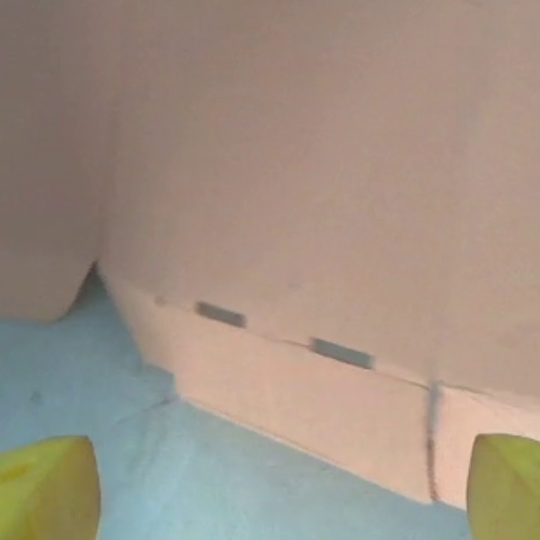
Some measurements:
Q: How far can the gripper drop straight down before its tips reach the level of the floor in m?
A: 0.192 meters.
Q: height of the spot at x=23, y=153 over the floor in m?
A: 0.016 meters.
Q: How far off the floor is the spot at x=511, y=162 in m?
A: 0.133 meters.
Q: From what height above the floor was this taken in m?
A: 0.290 meters.
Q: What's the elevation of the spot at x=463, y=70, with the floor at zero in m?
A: 0.134 meters.
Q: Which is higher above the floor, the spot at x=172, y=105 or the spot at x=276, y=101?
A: The spot at x=276, y=101.
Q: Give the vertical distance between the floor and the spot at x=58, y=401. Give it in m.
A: 0.000 meters.
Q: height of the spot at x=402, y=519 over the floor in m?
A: 0.000 meters.
